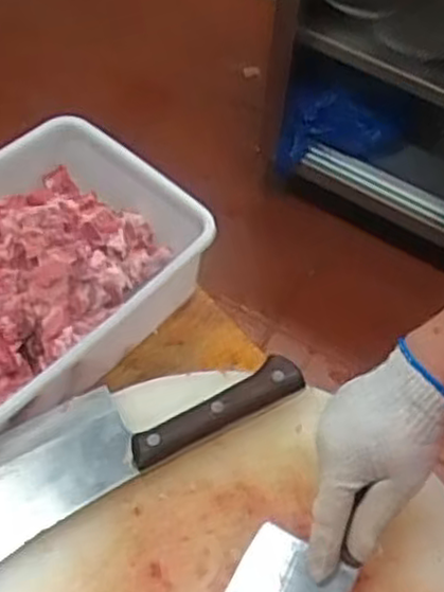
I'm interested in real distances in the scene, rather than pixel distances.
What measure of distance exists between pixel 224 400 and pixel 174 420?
44 millimetres

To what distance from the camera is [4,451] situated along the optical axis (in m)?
0.637

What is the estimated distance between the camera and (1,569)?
1.912 feet

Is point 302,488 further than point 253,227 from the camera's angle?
No

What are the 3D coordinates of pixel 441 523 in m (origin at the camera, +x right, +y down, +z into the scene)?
(0.175, 0.181, 0.609)

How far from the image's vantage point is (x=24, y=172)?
2.759 feet

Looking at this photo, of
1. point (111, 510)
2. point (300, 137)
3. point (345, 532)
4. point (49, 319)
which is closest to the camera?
point (345, 532)

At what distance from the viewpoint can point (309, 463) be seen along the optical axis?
63.1 centimetres

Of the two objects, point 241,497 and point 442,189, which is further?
point 442,189

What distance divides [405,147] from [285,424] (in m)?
1.308

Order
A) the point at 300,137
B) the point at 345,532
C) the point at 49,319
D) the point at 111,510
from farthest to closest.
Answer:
the point at 300,137 > the point at 49,319 > the point at 111,510 > the point at 345,532

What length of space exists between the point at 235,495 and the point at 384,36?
1260 millimetres

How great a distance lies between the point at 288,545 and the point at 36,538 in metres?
0.191

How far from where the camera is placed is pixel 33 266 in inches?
28.67

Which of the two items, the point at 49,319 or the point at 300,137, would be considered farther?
the point at 300,137

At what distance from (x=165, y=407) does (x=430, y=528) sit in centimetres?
23.5

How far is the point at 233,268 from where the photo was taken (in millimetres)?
1775

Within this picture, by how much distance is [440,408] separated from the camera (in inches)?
21.29

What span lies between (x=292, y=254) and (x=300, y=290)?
0.322 ft

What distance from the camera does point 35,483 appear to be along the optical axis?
61.5 cm

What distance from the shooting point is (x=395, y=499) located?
0.546 m

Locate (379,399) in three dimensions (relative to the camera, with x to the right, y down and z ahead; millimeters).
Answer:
(116, 76, 559)

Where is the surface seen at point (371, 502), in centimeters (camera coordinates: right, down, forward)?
(10.7, 14.8, 54.9)
